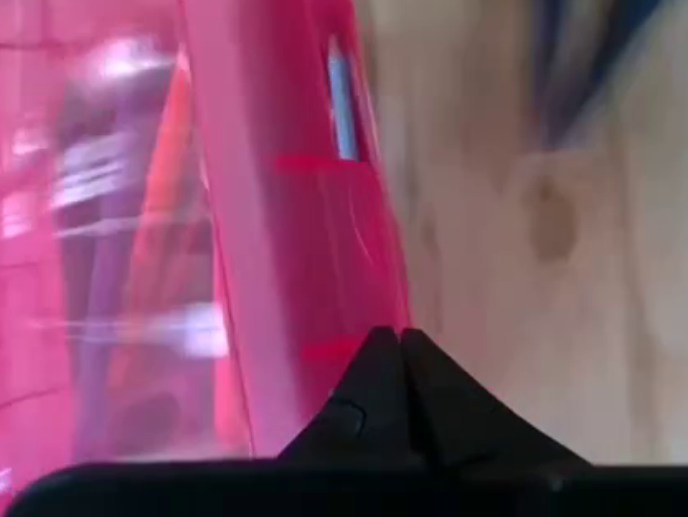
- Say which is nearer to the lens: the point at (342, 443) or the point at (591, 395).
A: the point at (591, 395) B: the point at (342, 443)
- B: the point at (342, 443)
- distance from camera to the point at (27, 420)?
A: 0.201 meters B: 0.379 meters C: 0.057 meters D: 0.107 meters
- A: 0.201 meters
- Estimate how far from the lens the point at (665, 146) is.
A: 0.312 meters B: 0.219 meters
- B: 0.219 meters
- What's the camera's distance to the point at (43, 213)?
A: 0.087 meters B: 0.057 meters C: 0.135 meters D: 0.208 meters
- D: 0.208 meters
